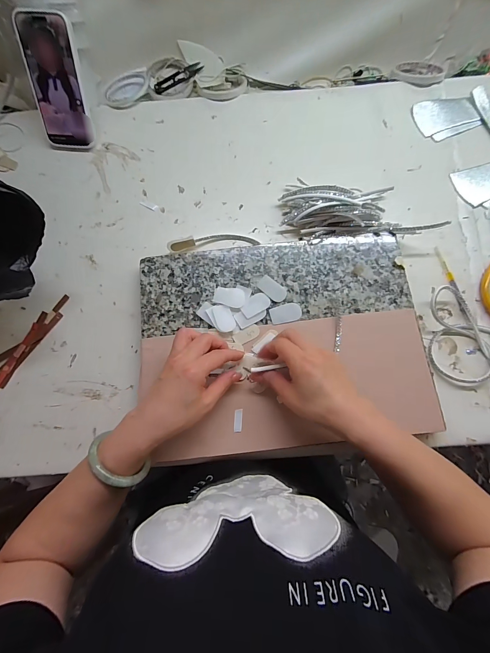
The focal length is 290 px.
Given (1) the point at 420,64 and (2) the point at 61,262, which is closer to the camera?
(2) the point at 61,262

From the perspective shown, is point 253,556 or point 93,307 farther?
point 93,307

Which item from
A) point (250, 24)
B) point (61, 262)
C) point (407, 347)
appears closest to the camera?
point (407, 347)

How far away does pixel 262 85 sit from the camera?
1.810 ft

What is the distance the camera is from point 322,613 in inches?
7.27

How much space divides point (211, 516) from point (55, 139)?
24.02 inches

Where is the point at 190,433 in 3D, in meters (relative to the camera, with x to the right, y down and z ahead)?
(-0.068, 0.131, 0.363)

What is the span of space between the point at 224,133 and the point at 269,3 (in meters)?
0.23

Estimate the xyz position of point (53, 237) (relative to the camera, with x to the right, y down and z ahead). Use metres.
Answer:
(-0.307, -0.145, 0.452)

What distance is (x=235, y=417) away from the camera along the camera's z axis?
375 millimetres

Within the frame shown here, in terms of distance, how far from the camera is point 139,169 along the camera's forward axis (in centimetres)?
48.0

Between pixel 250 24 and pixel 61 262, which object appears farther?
pixel 250 24

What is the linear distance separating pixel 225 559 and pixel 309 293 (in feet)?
1.01

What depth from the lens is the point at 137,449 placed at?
0.30m

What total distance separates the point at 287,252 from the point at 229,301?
11.4 centimetres

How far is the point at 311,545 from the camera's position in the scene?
218mm

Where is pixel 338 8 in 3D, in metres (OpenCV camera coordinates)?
(0.159, -0.539, 0.471)

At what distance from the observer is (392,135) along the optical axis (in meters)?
0.49

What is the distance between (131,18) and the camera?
1.562ft

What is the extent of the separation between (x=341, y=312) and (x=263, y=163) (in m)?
0.28

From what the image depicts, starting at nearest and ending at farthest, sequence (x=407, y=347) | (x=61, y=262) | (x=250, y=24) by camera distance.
(x=407, y=347) < (x=61, y=262) < (x=250, y=24)

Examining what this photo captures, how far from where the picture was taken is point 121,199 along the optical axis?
467mm

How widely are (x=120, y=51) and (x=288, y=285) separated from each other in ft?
1.78
